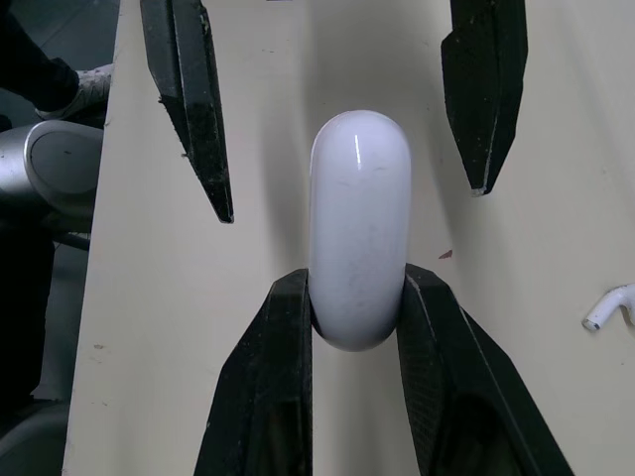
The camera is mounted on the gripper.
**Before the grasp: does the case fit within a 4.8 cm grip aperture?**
yes

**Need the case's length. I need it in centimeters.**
4.9 cm

